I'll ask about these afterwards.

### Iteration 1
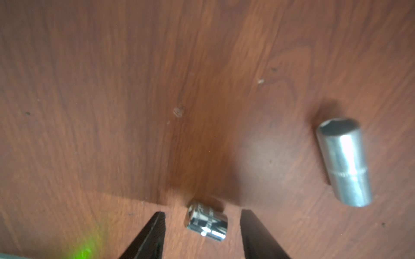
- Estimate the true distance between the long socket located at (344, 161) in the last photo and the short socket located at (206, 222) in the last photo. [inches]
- 3.3 inches.

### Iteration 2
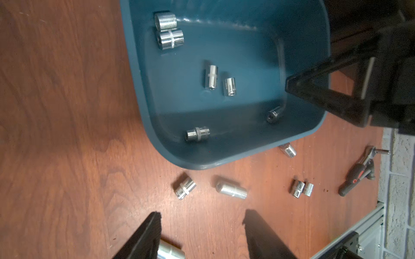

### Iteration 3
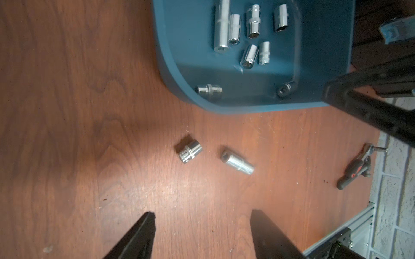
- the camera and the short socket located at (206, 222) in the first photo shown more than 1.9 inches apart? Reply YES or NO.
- YES.
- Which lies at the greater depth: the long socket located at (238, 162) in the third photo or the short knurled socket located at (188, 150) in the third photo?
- The long socket.
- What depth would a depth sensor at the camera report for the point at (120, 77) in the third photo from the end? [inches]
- 3.0 inches.
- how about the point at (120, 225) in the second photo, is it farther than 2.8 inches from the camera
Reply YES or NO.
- YES.
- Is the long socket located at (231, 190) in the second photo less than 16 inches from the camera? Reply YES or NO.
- YES.
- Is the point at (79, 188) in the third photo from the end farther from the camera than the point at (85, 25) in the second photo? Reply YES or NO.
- NO.
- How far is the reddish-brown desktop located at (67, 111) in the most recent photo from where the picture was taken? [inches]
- 4.7 inches.
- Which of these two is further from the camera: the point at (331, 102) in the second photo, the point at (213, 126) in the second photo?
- The point at (213, 126) in the second photo.
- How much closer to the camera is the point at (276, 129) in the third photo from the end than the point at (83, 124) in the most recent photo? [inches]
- 1.6 inches.
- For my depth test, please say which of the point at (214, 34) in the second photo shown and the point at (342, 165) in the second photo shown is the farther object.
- The point at (342, 165) in the second photo shown.
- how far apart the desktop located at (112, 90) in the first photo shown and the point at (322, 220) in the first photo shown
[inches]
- 6.5 inches.
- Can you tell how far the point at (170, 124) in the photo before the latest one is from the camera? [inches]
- 6.8 inches.
